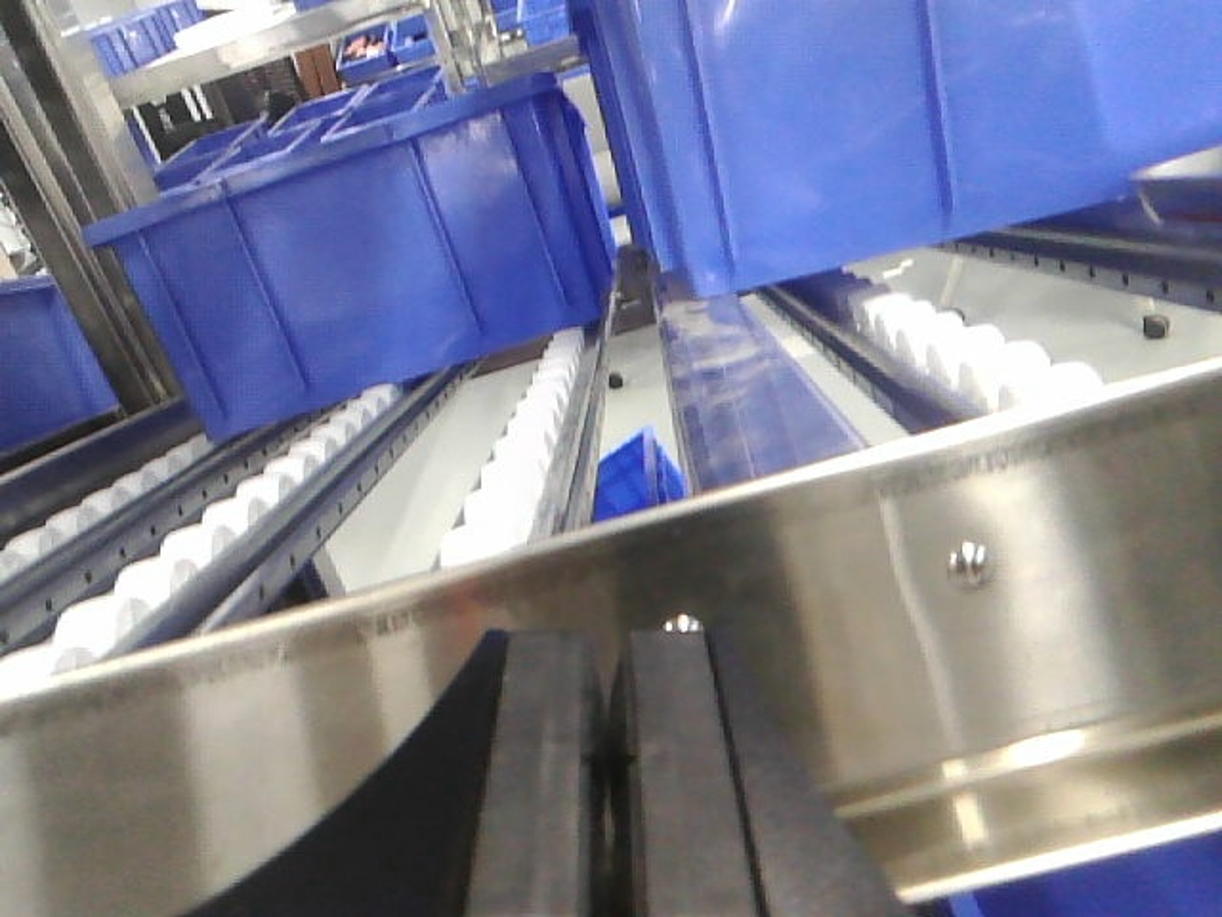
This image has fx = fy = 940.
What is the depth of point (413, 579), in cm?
19.1
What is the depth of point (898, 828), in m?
0.19
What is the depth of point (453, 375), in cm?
80.9
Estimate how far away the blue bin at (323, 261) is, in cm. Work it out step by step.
Actual size ≈ 33.6 cm
Endpoints: (152, 317), (588, 177)
Apparent size = √((588 - 152)² + (317 - 177)²) = 458 px
Depth = focal length × actual size / apparent size = 940 × 33.6 / 458 = 69.0 cm
